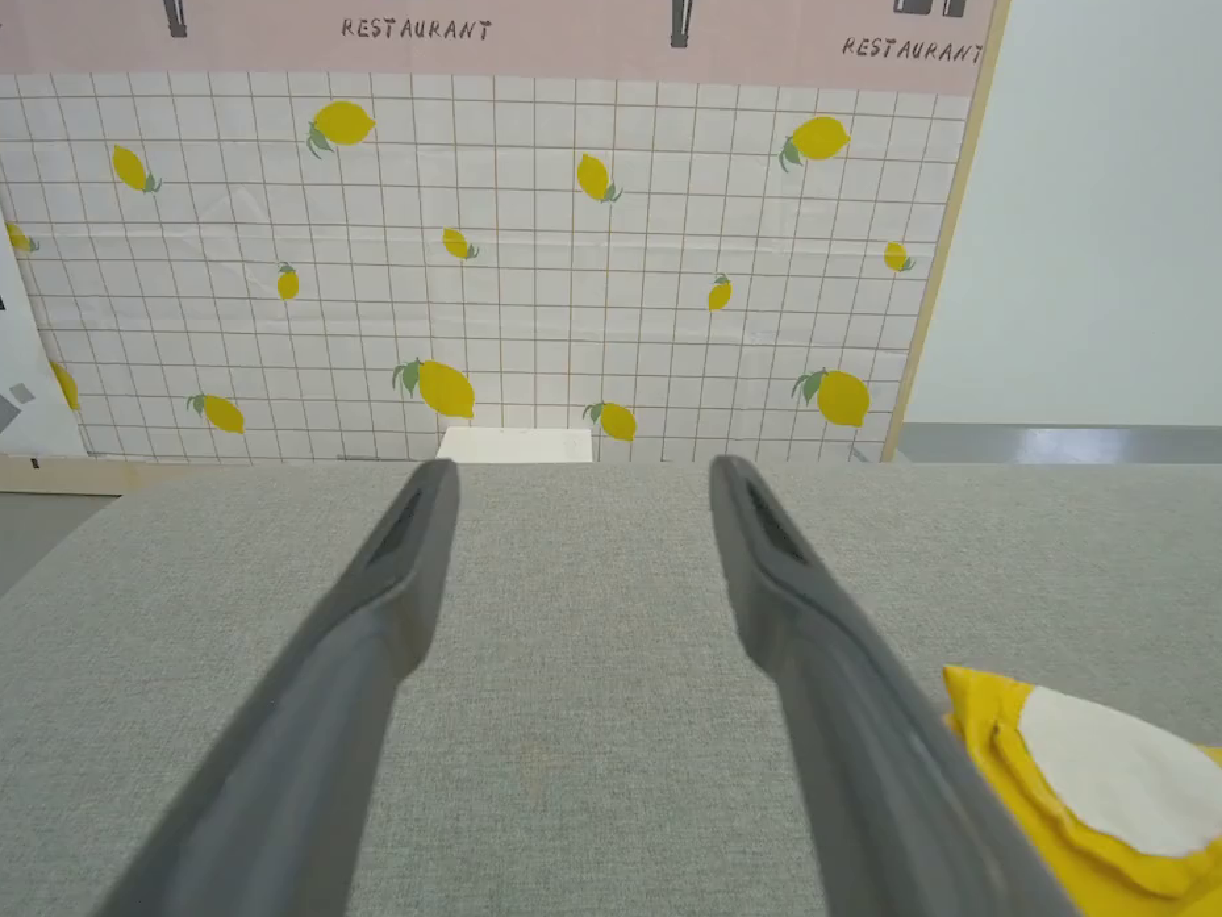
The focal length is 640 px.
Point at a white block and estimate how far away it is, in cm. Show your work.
Pixel: (516, 445)
Edge pixels: (439, 445), (591, 445)
Apparent size = 591 − 439 = 152 px
True size ≈ 21.8 cm
Depth = focal length × true size ÷ apparent size = 640 × 21.8 ÷ 152 = 91.8 cm
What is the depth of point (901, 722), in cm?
6.2
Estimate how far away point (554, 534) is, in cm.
36.3
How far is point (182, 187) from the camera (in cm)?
81.6
